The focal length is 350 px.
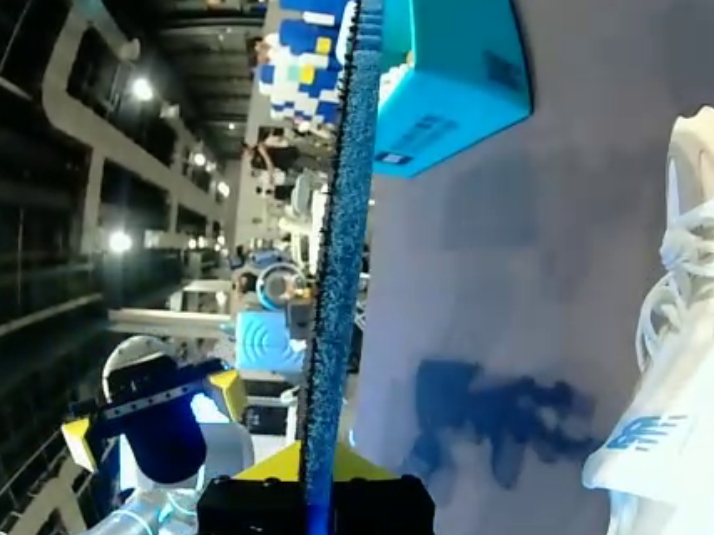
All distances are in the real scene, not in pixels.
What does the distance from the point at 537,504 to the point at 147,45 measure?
28.770 ft

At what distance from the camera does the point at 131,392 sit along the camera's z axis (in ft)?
0.720

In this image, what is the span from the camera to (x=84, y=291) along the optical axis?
4789 millimetres

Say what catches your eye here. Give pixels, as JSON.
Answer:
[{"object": "insole", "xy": [336, 238]}]

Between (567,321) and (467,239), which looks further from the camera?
(467,239)

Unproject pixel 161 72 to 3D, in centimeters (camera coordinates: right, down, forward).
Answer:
(-422.3, -465.7, 625.5)

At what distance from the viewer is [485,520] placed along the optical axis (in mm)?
307

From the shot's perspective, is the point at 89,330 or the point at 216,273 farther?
the point at 216,273

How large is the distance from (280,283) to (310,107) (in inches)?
98.73

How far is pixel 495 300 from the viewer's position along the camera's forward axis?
0.382 m

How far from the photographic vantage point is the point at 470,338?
423mm

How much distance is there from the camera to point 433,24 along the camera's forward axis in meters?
0.288

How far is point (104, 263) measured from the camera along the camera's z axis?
530.8 cm

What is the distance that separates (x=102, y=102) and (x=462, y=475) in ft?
23.903

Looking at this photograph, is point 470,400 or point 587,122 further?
point 470,400

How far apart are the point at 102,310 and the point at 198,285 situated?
2068 millimetres

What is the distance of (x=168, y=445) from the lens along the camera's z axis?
22.8 cm

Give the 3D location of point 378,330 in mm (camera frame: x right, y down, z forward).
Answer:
(50, 140, 781)
